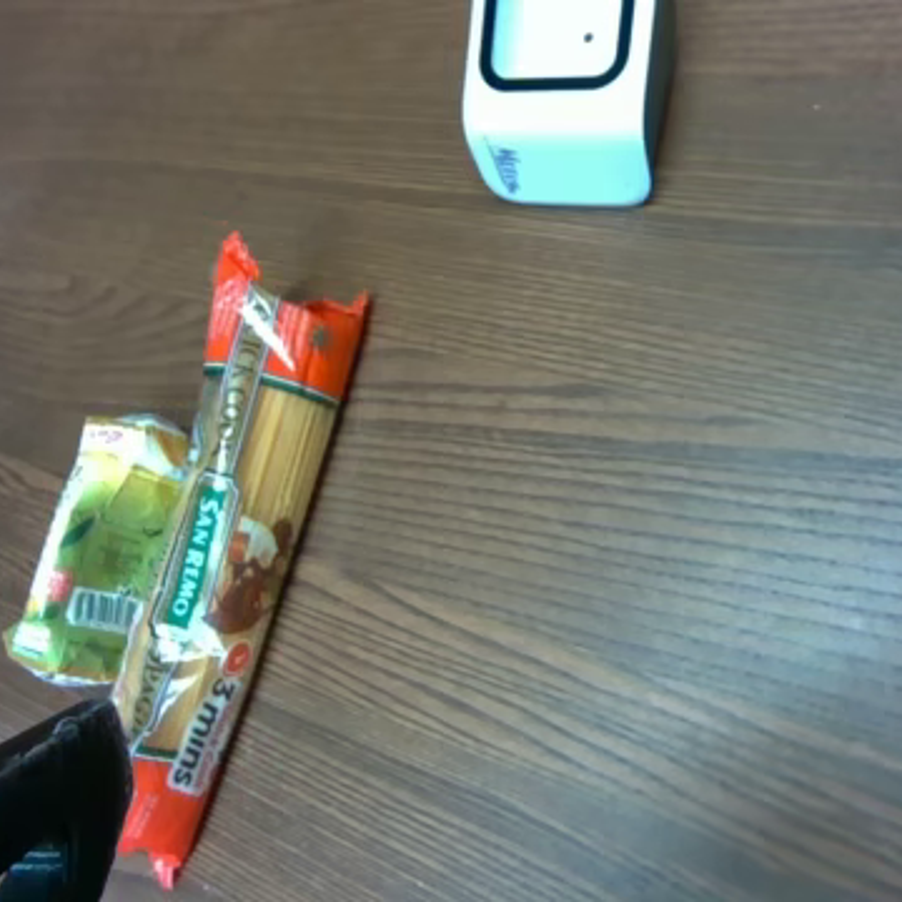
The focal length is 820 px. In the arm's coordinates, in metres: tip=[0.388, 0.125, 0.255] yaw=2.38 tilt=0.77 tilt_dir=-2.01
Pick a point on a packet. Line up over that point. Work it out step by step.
Packet: at (126, 479)
Spot straight below the gripper: (707, 708)
Offset right in the image ≈ -0.278 m
Offset up in the image ≈ 0.107 m
Image right, in the arm's axes = (cos(yaw), sin(yaw)) = (cos(2.38), sin(2.38)) = (-0.724, 0.690)
Image up, in the arm's axes = (-sin(yaw), cos(yaw)) = (-0.690, -0.724)
Move = offset right · image right + offset up · image up = -0.278 · (-0.724, 0.690) + 0.107 · (-0.690, -0.724) = (0.127, -0.269) m
New position = tip + move = (0.388, 0.125) + (0.127, -0.269) = (0.515, -0.144) m
Length of the move = √(0.127² + (-0.269)²) = 0.297 m
Lined up already (within 0.02 m)? 0.297 ≥ 0.02, so no
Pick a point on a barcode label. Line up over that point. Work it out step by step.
Barcode label: at (98, 610)
Spot straight below the gripper: (707, 708)
Offset right in the image ≈ -0.286 m
Offset up in the image ≈ 0.042 m
Image right, in the arm's axes = (cos(yaw), sin(yaw)) = (cos(2.38), sin(2.38)) = (-0.724, 0.690)
Image up, in the arm's axes = (-sin(yaw), cos(yaw)) = (-0.690, -0.724)
Move = offset right · image right + offset up · image up = -0.286 · (-0.724, 0.690) + 0.042 · (-0.690, -0.724) = (0.178, -0.228) m
New position = tip + move = (0.388, 0.125) + (0.178, -0.228) = (0.566, -0.103) m
Length of the move = √(0.178² + (-0.228)²) = 0.289 m
Lined up already (within 0.02 m)? 0.289 ≥ 0.02, so no
